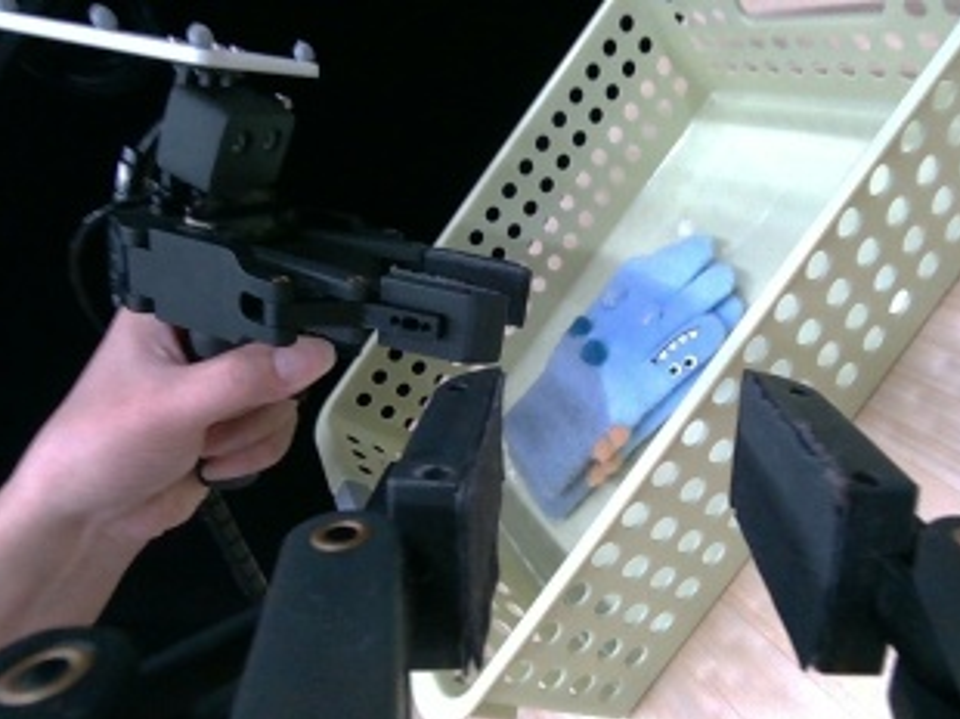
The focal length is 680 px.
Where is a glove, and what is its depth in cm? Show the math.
Pixel: (639, 345)
Edges: (528, 487), (715, 248)
Span in the image = √((715 − 528)² + (487 − 248)²) = 303 px
Physical span ≈ 13.8 cm
Depth = focal length × physical span ÷ span in the image = 680 × 13.8 ÷ 303 = 31.0 cm
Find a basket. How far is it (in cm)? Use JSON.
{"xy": [840, 131], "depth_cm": 30.3}
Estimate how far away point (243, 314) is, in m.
0.20
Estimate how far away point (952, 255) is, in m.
0.23
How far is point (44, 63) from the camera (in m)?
0.68
